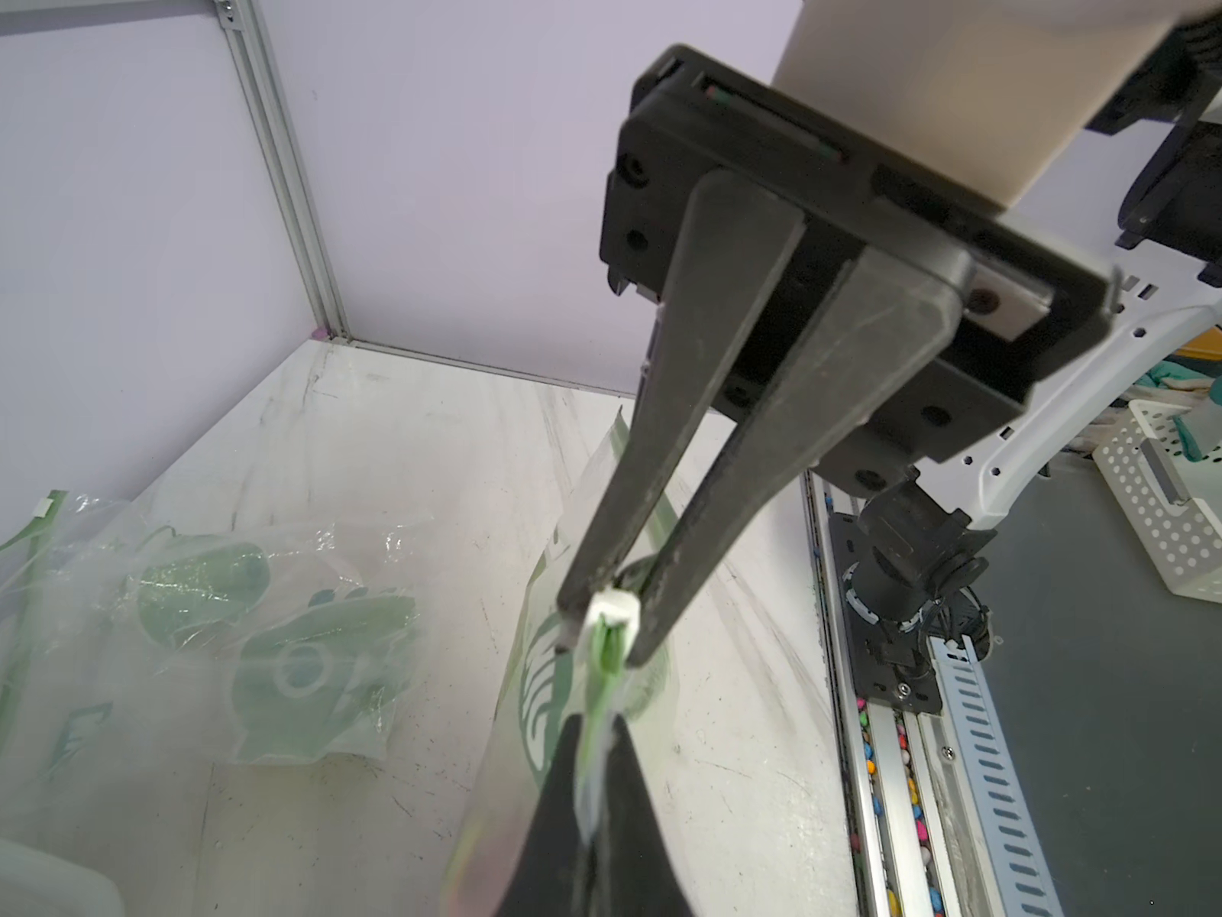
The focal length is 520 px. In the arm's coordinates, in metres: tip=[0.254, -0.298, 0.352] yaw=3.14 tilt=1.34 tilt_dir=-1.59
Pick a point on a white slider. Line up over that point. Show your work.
White slider: at (612, 614)
Where the gripper would land: (599, 744)
Offset right in the picture ≈ 0.001 m
Offset up in the picture ≈ 0.013 m
Picture right, in the arm's axes = (cos(yaw), sin(yaw)) = (cos(3.14), sin(3.14)) = (-1.000, 0.002)
Picture up, in the arm's axes = (-sin(yaw), cos(yaw)) = (-0.002, -1.000)
Move = offset right * picture right + offset up * picture up = 0.001 * (-1.000, 0.002) + 0.013 * (-0.002, -1.000) = (-0.001, -0.013) m
Target = tip + move = (0.254, -0.298) + (-0.001, -0.013) = (0.253, -0.311) m
Distance to move = sqrt((-0.001)^2 + (-0.013)^2) = 0.013 m
Lined up before moving (within 0.02 m)? 0.013 < 0.02, so yes
